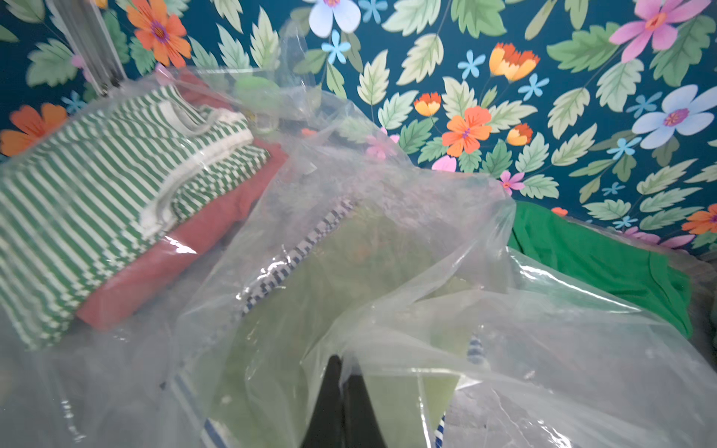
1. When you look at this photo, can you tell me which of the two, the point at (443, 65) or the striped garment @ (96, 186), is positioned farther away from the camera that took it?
The point at (443, 65), I'd say.
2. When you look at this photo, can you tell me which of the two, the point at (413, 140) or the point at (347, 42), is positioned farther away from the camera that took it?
The point at (413, 140), I'd say.
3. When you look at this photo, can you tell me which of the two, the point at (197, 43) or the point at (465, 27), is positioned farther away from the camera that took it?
The point at (197, 43), I'd say.
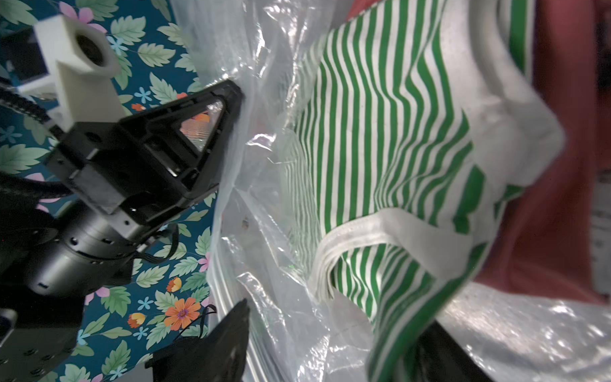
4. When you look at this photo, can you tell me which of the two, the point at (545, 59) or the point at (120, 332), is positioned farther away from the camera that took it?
The point at (120, 332), I'd say.
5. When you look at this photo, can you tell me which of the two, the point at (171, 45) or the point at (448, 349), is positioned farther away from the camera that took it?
The point at (171, 45), I'd say.
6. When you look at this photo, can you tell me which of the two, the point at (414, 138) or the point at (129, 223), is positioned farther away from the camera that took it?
The point at (129, 223), I'd say.
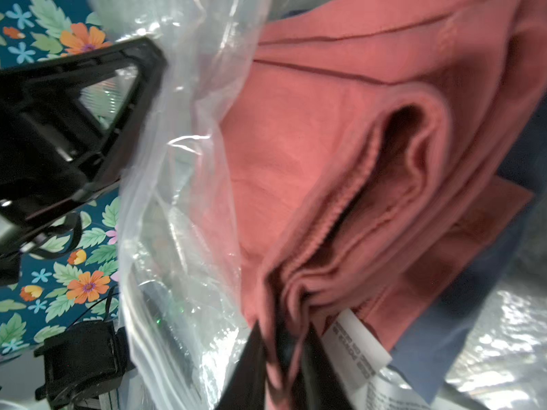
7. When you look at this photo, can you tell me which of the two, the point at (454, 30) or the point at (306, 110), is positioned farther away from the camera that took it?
The point at (306, 110), I'd say.
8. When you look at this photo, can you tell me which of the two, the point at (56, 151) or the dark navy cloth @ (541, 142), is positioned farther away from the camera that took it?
The point at (56, 151), I'd say.
